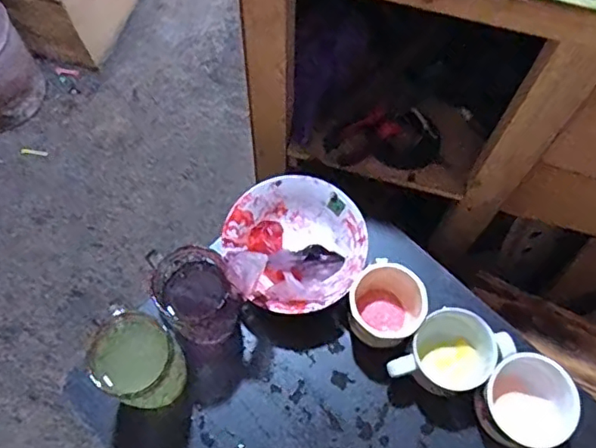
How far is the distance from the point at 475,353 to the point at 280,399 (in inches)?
8.44

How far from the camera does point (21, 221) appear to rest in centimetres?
147.9

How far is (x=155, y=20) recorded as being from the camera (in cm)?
174.7

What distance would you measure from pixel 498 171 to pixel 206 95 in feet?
3.641

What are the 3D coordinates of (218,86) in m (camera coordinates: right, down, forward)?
(-0.223, -0.388, 1.631)

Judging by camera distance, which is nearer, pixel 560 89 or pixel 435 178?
pixel 560 89

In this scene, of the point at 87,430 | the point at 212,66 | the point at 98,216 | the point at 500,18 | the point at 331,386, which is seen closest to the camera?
the point at 500,18

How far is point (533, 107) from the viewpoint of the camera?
57.2cm

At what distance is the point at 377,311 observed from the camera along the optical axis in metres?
0.629

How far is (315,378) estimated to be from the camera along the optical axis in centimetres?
62.1

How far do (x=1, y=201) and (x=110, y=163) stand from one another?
0.290 m

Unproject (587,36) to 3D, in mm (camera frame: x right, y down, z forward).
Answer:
(242, -157, 483)

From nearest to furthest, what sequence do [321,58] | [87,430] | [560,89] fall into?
1. [560,89]
2. [321,58]
3. [87,430]

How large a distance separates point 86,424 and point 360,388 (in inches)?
35.15

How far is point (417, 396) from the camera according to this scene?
24.16 inches

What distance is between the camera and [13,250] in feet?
4.742

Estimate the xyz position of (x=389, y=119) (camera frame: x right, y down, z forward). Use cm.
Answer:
(12.2, -13.9, 76.7)

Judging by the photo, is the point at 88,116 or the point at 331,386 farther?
the point at 88,116

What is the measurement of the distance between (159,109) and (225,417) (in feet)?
3.846

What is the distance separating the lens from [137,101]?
1.619 meters

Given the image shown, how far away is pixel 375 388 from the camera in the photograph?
0.618m

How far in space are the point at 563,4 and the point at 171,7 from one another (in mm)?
1531

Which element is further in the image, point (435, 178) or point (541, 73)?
point (435, 178)
